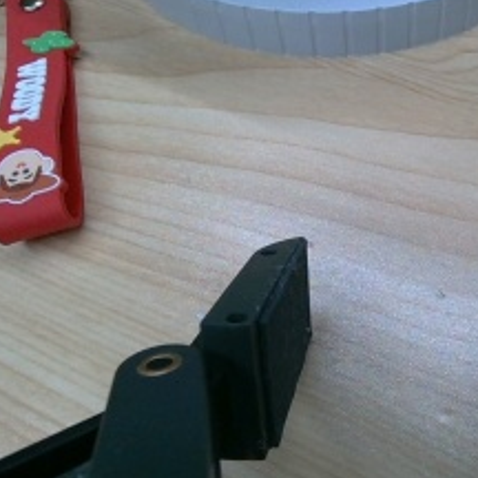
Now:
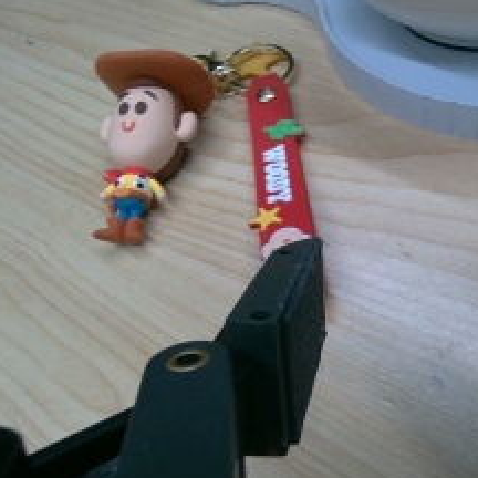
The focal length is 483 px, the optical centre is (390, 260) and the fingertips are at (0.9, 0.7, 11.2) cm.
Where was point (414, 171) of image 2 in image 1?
[207, 89]
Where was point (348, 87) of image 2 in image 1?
out of view
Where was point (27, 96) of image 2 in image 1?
out of view
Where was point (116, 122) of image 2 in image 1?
out of view
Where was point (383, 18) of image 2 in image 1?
out of view
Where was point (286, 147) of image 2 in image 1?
[49, 61]
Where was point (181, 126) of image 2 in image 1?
out of view
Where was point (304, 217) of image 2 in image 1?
[50, 138]
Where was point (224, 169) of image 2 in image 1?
out of view
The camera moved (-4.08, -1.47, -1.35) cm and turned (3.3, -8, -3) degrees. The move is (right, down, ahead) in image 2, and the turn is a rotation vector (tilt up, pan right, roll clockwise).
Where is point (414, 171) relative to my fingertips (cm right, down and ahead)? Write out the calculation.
Same point in image 1: (207, 89)
Lens distortion: small
With the camera's turn undone = (207, 89) rotated by (-3.3, 8, 3) degrees = (291, 119)
Disparity in x = 291 - 414 = -123 px
Pixels from centre = 291 - 390 = -99 px
Depth = (focal length * move right - pixels from centre * move ahead) / disparity = (483 * (-4.08) - (-99) * (-1.35)) / (-123) = (-1970.64 - 133.65) / (-123) = -2104.29 / (-123) = 17.1 cm
Right of the camera = (x - centre x) * depth / focal length = (414 - 390) * 17.1 / 483 = 0.8 cm
Down from the camera = (y - centre y) * depth / focal length = (171 - 260) * 17.1 / 483 = -3.2 cm
Offset = (right, down, depth) - fingertips = (0.8, -3.2, 17.1) - (0.9, 0.7, 11.2) = (-0.1, -3.9, 5.9) cm
If I closed now, would that point be between the fingertips? no
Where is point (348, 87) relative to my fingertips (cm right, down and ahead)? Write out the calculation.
Same point in image 1: out of view, so can't triangulate
Depth by eye ≈ 19.7 cm
Right of the camera = (x - centre x) * depth / focal length = (348 - 390) * 19.7 / 483 = -1.7 cm
Down from the camera = (y - centre y) * depth / focal length = (87 - 260) * 19.7 / 483 = -7.1 cm
Offset = (right, down, depth) - fingertips = (-1.7, -7.1, 19.7) - (0.9, 0.7, 11.2) = (-2.6, -7.8, 8.5) cm
If I closed now, would that point be between the fingertips? no
